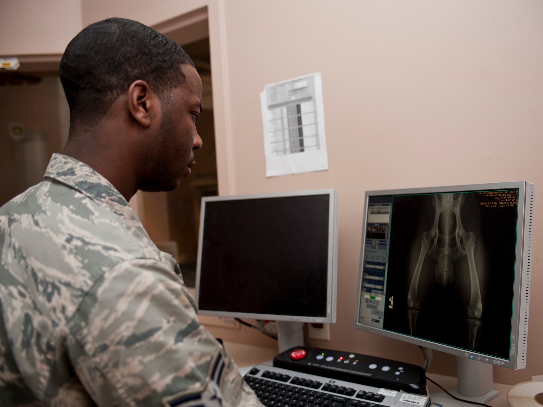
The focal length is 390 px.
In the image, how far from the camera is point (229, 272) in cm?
117

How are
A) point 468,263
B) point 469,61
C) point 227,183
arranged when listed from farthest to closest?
point 227,183
point 469,61
point 468,263

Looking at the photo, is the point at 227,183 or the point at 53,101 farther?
the point at 53,101

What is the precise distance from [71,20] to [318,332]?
5.76 ft

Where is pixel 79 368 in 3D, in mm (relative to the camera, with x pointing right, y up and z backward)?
(-220, -189, -444)

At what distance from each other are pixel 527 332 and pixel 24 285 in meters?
1.03

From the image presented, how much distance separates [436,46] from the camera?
1.07 m

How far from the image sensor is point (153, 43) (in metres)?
0.70

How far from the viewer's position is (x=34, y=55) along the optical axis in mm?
1811

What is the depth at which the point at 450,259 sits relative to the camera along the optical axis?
0.86 meters

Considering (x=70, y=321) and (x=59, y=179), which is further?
(x=59, y=179)

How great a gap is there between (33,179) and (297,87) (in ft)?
5.25

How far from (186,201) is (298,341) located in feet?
4.46

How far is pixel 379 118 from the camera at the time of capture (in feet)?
3.79

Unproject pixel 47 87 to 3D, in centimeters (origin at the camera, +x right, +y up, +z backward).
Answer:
(-119, 61, -205)

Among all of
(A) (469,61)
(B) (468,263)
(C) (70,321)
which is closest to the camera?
(C) (70,321)

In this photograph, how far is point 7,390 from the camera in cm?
51

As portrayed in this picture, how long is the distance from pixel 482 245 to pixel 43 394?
31.4 inches

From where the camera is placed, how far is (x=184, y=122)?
75 cm

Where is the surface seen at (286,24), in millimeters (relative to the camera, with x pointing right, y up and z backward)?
(51, 607, -1320)

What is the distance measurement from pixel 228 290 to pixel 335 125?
0.61 meters

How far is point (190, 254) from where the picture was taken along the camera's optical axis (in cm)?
222

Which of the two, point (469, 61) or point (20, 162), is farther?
point (20, 162)
